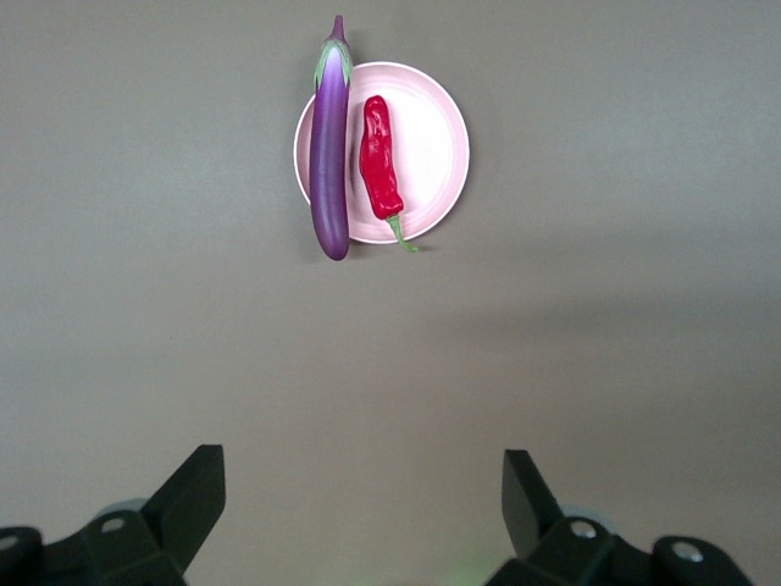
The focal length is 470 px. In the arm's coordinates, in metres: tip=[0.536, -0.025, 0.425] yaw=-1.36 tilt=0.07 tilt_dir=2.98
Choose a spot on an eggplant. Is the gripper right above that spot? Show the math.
Eggplant: pixel (328, 160)
Where the gripper would land: (395, 295)
Gap right in the image ≈ -0.066 m
Gap up in the image ≈ 0.154 m
Image right, in the arm's axes = (cos(yaw), sin(yaw)) = (cos(-1.36), sin(-1.36)) = (0.209, -0.978)
Image up, in the arm's axes = (-sin(yaw), cos(yaw)) = (0.978, 0.209)
Move = gap right * image right + gap up * image up = -0.066 * (0.209, -0.978) + 0.154 * (0.978, 0.209) = (0.137, 0.097) m
New position = tip + move = (0.536, -0.025) + (0.137, 0.097) = (0.673, 0.072) m
Length of the move = sqrt(0.137^2 + 0.097^2) = 0.168 m
Lined up (within 0.02 m)? 0.168 >= 0.02, so no
